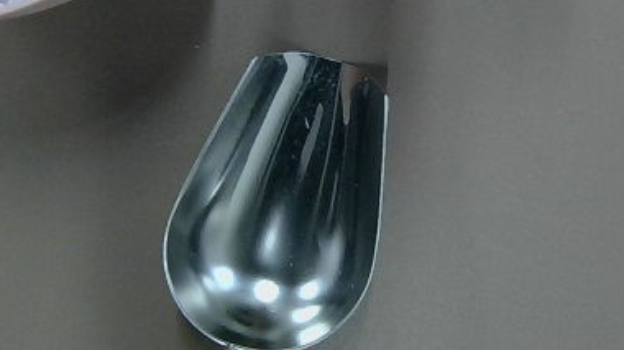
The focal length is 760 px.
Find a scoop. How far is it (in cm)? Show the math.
Pixel: (271, 234)
Edge pixels: (173, 294), (353, 309)
Span in pixels = √((353 − 173)² + (309 − 294)²) = 181 px
Physical span ≈ 8.2 cm
Depth = focal length × physical span ÷ span in pixels = 760 × 8.2 ÷ 181 = 34.4 cm
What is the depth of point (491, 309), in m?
0.376
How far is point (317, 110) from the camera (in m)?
0.353
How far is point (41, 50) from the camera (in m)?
0.371
